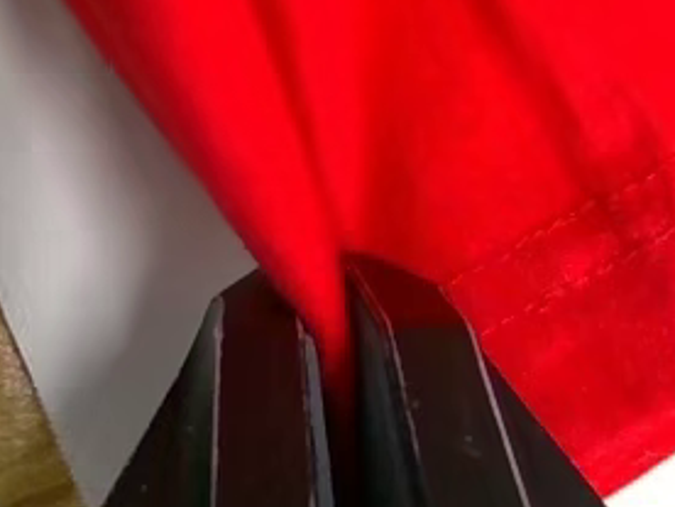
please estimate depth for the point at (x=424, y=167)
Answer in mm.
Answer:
98 millimetres
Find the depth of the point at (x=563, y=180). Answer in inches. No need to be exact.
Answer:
4 inches
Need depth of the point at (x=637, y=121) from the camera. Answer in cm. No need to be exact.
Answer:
10 centimetres
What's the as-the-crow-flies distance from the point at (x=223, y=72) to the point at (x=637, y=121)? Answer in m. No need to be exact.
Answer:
0.04 metres
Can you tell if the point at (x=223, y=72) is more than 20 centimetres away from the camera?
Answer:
no
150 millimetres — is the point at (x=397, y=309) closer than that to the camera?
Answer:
yes
